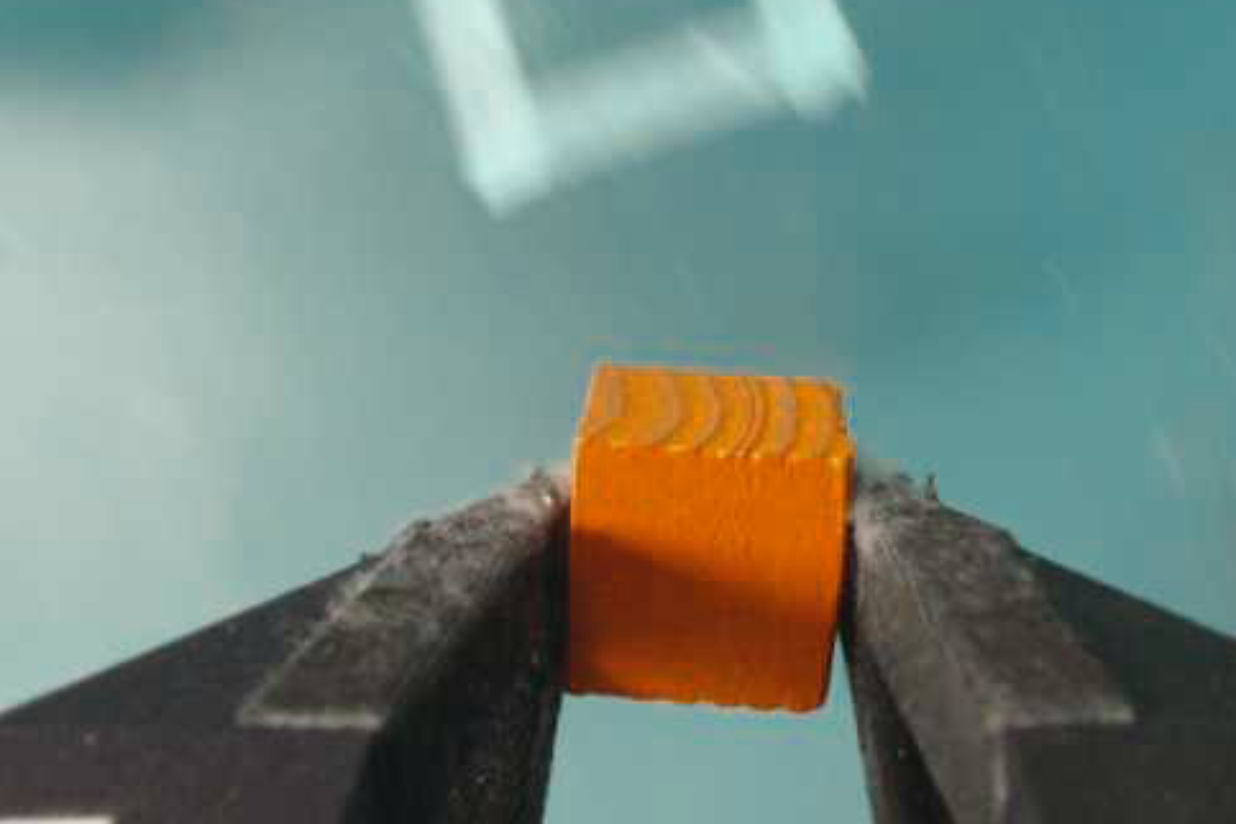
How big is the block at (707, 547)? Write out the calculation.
Real span ≈ 2.8 cm
Endpoints: (696, 703), (720, 373)
Span in pixels = √((720 - 696)² + (703 - 373)²) = 331 px
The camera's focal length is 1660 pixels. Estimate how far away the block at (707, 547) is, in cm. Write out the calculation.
Distance from the camera = focal length · real span / span in pixels = 1660 · 2.8 / 331 = 14.0 cm
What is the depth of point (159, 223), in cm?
29.9
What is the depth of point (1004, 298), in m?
0.273
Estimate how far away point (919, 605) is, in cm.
11.3
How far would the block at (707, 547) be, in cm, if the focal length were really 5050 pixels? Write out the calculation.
Distance from the camera = focal length · real span / span in pixels = 5050 · 2.8 / 331 = 42.7 cm
